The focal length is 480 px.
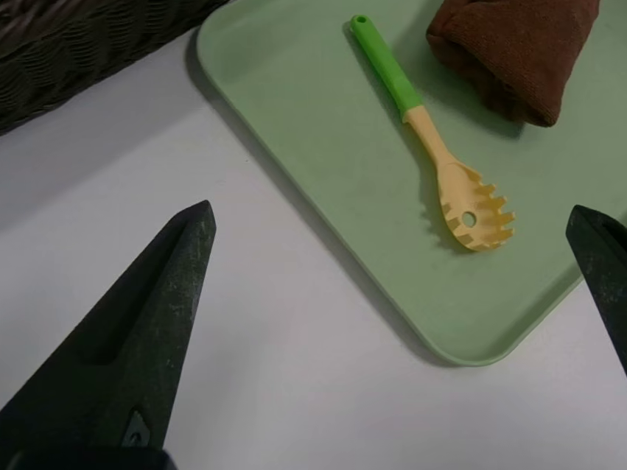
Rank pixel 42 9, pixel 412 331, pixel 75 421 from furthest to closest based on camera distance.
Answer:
pixel 412 331 → pixel 42 9 → pixel 75 421

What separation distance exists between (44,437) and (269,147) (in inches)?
9.02

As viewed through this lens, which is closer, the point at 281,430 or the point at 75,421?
the point at 75,421

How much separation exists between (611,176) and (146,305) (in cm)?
32.1

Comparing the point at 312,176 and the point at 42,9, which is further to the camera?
the point at 312,176

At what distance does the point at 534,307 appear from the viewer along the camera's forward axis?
27.4 centimetres

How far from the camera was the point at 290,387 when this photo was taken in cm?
25.5

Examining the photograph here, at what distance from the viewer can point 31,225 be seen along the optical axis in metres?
0.269

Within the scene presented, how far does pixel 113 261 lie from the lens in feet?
0.876

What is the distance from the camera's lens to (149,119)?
0.291 m

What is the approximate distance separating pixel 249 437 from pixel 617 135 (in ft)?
1.010

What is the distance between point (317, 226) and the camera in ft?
0.921

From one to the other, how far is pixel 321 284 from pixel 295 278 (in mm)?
15

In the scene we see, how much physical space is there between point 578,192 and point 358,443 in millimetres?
211

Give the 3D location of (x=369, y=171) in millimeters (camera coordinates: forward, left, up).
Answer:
(291, -35, 39)

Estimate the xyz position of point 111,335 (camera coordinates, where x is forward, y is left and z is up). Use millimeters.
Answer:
(82, 33, -17)

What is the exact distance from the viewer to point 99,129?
0.943 feet

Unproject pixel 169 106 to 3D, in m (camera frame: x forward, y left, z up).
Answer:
(0.295, 0.086, 0.078)

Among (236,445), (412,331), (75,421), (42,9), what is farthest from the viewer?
(412,331)

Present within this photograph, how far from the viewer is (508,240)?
0.936 ft

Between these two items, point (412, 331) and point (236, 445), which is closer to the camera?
point (236, 445)

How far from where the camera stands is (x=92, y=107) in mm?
291

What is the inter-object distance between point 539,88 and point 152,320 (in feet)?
0.861
